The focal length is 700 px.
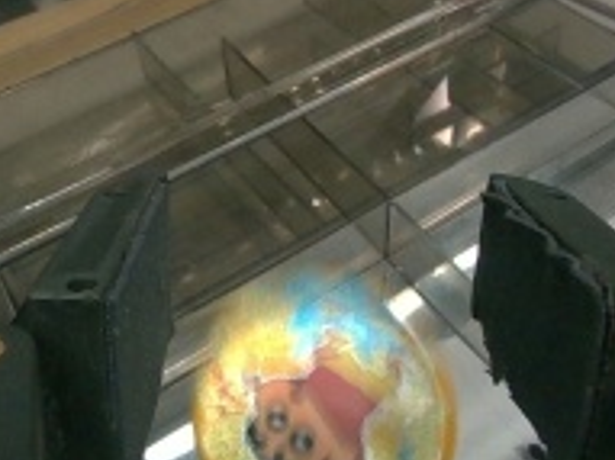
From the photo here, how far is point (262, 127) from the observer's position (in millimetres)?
117

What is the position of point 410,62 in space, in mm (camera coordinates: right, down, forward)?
(20, -32, 135)

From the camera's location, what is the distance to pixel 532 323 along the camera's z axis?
0.09 meters

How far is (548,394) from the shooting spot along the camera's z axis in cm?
8.4

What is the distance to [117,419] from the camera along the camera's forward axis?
2.91 inches

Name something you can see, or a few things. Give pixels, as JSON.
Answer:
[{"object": "round orange ball", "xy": [323, 429]}]

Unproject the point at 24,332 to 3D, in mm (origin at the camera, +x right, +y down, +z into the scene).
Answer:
(-29, 11, 71)

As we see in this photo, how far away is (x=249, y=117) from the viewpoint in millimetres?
129

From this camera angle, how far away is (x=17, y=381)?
6.4cm

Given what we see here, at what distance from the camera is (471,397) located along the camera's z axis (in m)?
0.20

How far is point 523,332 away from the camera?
3.55 inches

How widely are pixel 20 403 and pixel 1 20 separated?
17.2 cm
